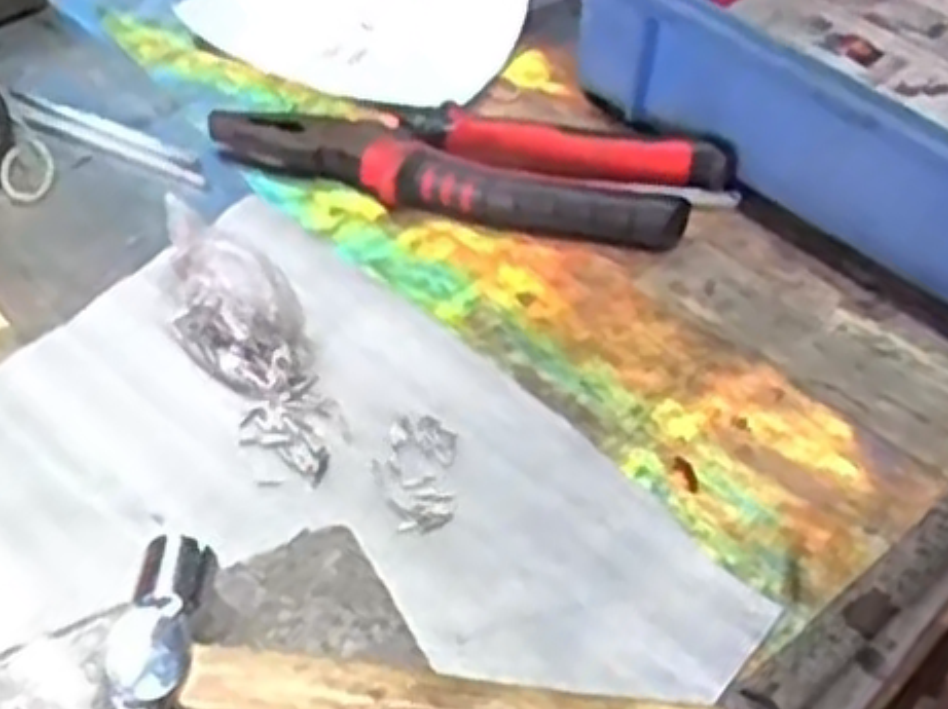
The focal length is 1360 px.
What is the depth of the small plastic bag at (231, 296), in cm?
50.2
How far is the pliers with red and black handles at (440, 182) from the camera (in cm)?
57.7
